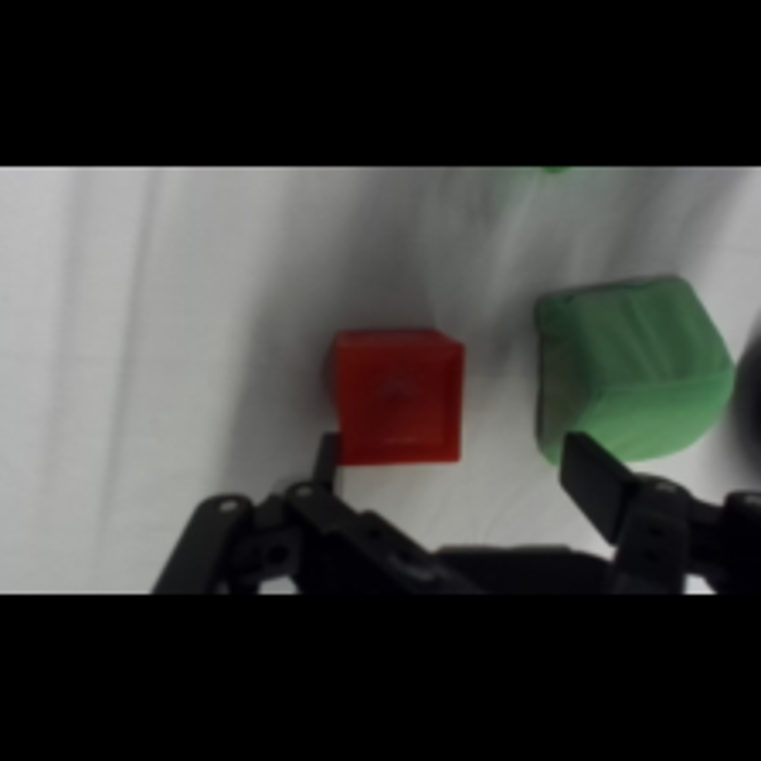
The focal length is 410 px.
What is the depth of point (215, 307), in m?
0.212
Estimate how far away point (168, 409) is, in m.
0.223
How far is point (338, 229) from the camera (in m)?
0.207
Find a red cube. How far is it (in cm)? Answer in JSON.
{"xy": [399, 392], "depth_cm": 17.7}
